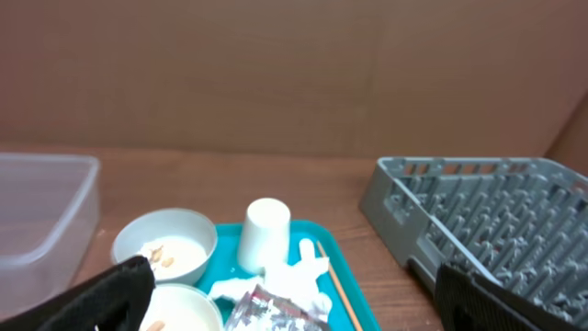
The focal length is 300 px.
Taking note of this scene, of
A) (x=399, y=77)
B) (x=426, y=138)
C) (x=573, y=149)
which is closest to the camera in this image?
(x=399, y=77)

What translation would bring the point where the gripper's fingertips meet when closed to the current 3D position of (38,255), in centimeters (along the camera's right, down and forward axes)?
(-23.6, 4.8, 17.7)

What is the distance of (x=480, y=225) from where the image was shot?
0.56 m

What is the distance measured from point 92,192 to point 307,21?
1.533 ft

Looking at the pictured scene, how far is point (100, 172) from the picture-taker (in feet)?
1.79

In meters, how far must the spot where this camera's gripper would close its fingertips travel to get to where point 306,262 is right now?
0.31

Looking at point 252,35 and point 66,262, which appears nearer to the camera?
point 66,262

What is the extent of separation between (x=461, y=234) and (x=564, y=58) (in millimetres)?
599

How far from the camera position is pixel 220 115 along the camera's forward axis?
2.103 feet

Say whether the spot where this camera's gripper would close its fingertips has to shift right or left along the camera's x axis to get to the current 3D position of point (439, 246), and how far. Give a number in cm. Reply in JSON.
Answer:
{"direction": "right", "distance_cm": 20.2}

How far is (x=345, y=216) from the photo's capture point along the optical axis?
0.56m

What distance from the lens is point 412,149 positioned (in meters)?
0.81

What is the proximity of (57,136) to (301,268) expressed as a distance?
56.1 cm

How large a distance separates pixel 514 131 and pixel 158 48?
957mm

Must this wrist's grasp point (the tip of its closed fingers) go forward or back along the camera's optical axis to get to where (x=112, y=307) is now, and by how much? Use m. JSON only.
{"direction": "back", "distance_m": 0.020}

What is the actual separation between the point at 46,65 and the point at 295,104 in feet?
1.53

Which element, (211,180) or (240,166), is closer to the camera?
(211,180)

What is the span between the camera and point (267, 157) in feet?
2.29

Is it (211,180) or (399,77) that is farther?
(399,77)

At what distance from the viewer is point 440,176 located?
60.8 centimetres

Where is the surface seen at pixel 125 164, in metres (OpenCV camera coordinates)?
(-0.331, -0.005, 0.581)

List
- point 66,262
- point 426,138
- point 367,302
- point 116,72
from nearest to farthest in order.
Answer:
point 66,262 < point 367,302 < point 116,72 < point 426,138

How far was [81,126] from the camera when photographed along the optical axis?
0.59m

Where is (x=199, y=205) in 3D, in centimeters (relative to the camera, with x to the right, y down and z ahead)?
(-16.3, 6.7, 51.4)

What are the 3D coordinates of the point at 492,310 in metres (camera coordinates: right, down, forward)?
(0.046, 0.034, 0.069)

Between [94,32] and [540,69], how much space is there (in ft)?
3.32

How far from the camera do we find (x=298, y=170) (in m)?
0.67
